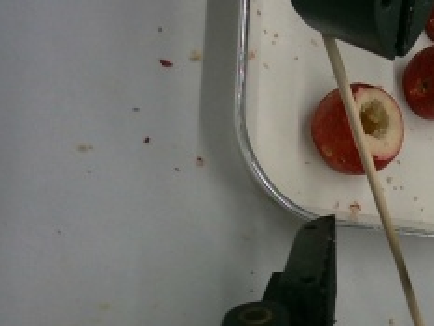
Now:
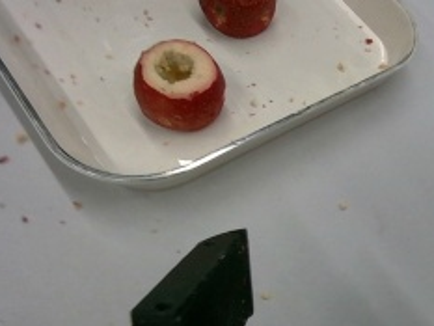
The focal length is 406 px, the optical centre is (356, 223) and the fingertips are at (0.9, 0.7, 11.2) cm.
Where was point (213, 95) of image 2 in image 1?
[381, 166]
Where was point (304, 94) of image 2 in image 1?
[426, 200]
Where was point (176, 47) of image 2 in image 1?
[386, 103]
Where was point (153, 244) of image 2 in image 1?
[239, 253]
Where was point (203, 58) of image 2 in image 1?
[398, 130]
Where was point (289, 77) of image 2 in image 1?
[425, 176]
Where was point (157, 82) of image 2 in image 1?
[356, 124]
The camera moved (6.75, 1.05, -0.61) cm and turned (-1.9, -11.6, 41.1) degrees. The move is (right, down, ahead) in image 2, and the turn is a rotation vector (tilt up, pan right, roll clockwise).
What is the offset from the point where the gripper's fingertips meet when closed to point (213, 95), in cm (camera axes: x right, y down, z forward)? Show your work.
Match in image 1: (381, 166)
Lens distortion: small
With the camera's turn undone = (381, 166) rotated by (1.9, 11.6, -41.1) degrees = (409, 121)
Disparity in x = 409 - 213 = 196 px
Pixels from centre = 409 - 356 = 53 px
Depth = (focal length × move right - pixels from centre × move ahead) / disparity = (406 × 6.75 - 53 × (-0.61)) / 196 = (2740.5 - (-32.33)) / 196 = 2772.83 / 196 = 14.1 cm
Right of the camera = (x - centre x) × depth / focal length = (213 - 356) × 14.1 / 406 = -5.0 cm
Down from the camera = (y - centre y) × depth / focal length = (95 - 223) × 14.1 / 406 = -4.4 cm
From the fingertips = (right, down, depth) - fingertips = (-5.0, -4.4, 14.1) - (0.9, 0.7, 11.2) = (-5.9, -5.1, 2.9) cm
Is that point where the fingertips would close? no
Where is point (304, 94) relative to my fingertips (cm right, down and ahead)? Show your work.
Match in image 1: (426, 200)
Lens distortion: small
With the camera's turn undone = (426, 200) rotated by (1.9, 11.6, -41.1) degrees = (468, 114)
Disparity in x = 468 - 304 = 164 px
Pixels from centre = 468 - 356 = 112 px
Depth = (focal length × move right - pixels from centre × move ahead) / disparity = (406 × 6.75 - 112 × (-0.61)) / 164 = (2740.5 - (-68.32)) / 164 = 2808.82 / 164 = 17.1 cm
Right of the camera = (x - centre x) × depth / focal length = (304 - 356) × 17.1 / 406 = -2.2 cm
Down from the camera = (y - centre y) × depth / focal length = (94 - 223) × 17.1 / 406 = -5.4 cm
From the fingertips = (right, down, depth) - fingertips = (-2.2, -5.4, 17.1) - (0.9, 0.7, 11.2) = (-3.1, -6.1, 5.9) cm
Is that point where the fingertips would close? no
